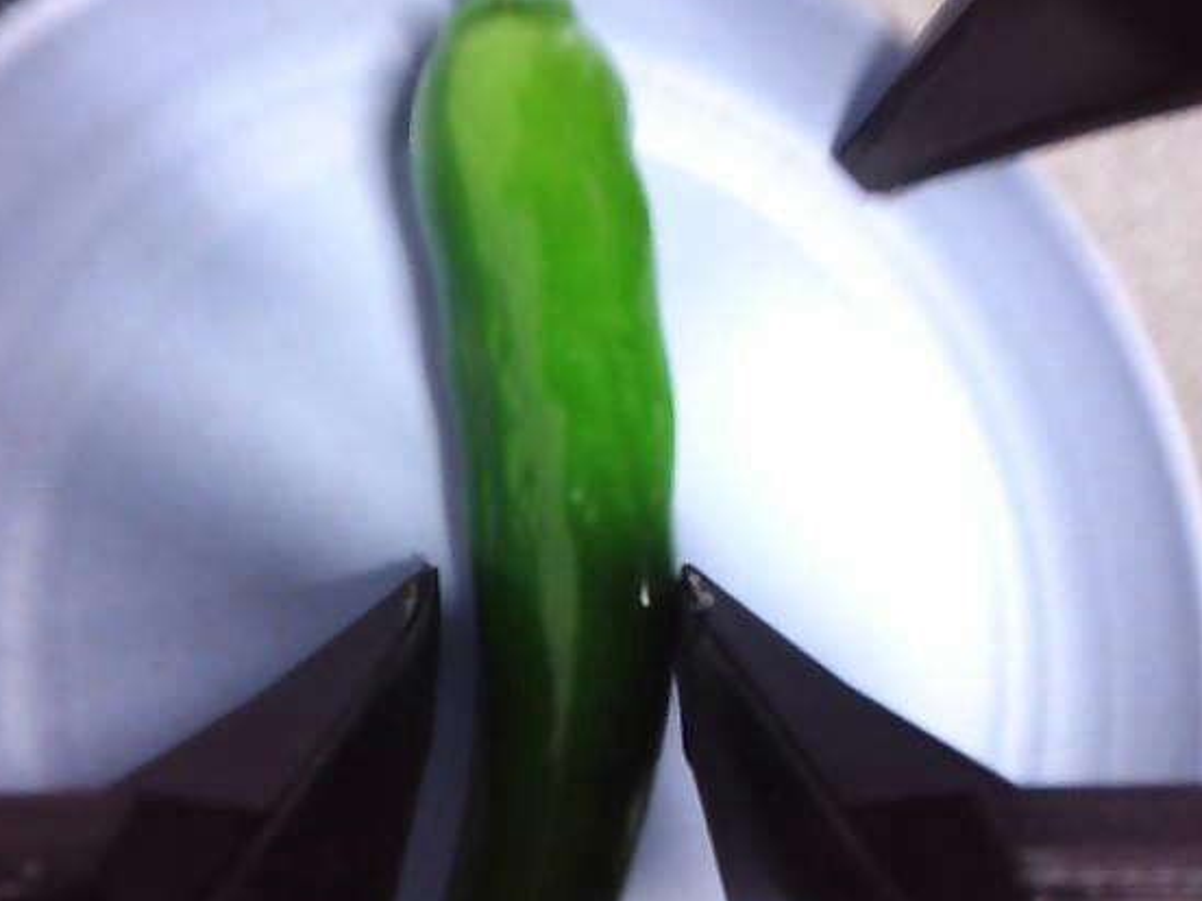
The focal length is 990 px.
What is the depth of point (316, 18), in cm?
14.9
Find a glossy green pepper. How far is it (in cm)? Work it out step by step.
Location: (530, 194)
Opposite edges: (455, 404), (670, 394)
Size in pixels = sqrt((670 - 455)**2 + (404 - 394)**2) = 215 px
True size ~ 2.9 cm
Distance from the camera = focal length * true size / size in pixels = 990 * 2.9 / 215 = 13.4 cm
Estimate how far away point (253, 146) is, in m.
0.15
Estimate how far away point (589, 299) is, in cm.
12.9
